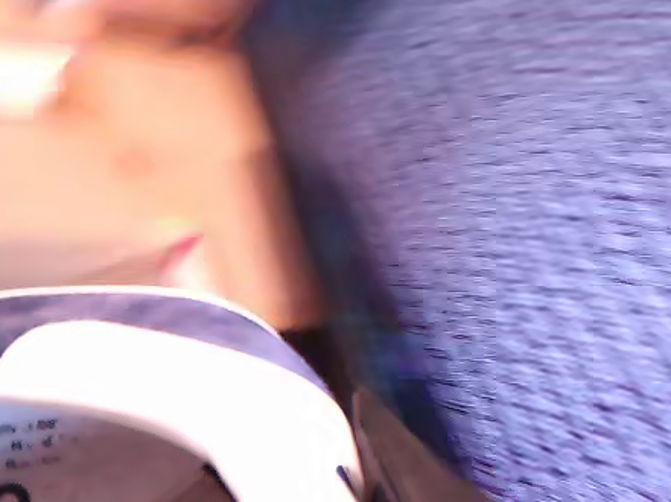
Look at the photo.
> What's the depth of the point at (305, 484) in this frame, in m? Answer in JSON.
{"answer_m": 0.091}
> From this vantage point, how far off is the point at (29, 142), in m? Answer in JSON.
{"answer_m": 0.494}
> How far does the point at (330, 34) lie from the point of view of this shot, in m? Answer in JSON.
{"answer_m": 0.417}
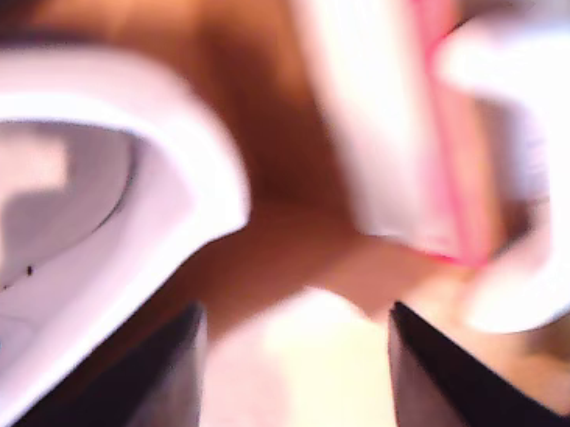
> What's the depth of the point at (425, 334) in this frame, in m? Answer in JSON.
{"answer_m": 0.117}
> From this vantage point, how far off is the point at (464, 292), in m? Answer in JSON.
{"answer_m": 0.376}
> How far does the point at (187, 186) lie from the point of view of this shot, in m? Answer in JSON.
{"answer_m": 0.173}
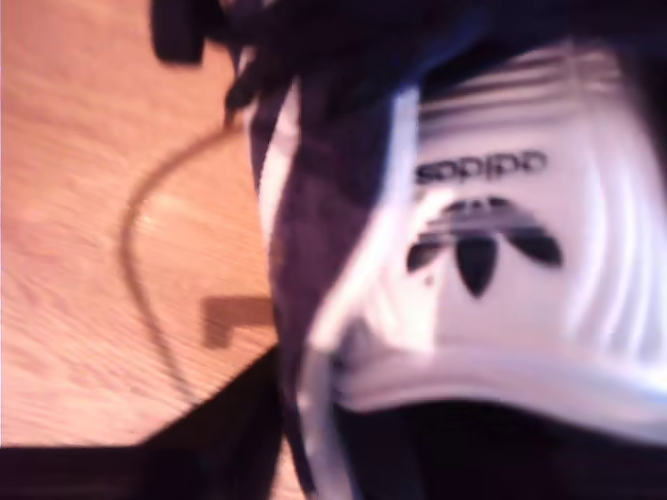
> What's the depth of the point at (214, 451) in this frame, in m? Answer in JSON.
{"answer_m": 0.075}
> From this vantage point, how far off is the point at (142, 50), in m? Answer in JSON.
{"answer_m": 0.144}
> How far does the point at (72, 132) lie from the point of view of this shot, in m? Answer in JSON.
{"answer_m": 0.149}
